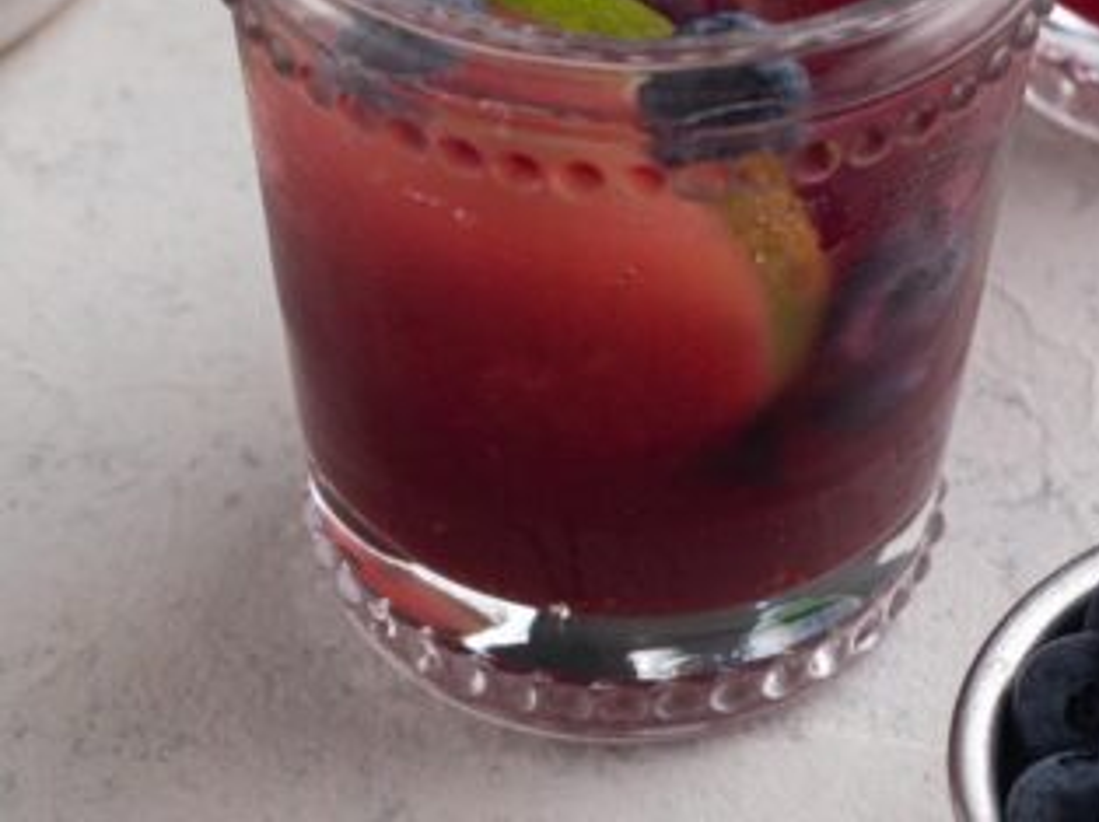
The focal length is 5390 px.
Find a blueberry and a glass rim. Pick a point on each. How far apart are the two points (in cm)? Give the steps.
Blueberry: at (726, 103), depth ≈ 51.8 cm
Glass rim: at (677, 50), depth ≈ 51.6 cm
Offset in the image plane ≈ 0.7 cm
Depth offset = 51.8 − 51.6 = 0.2 cm
Distance = √(offset in the image plane² + depth offset²) = √(0.7² + 0.2²) = 0.7 cm
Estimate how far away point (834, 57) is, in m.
0.52
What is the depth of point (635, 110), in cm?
51.8
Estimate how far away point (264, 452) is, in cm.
61.3
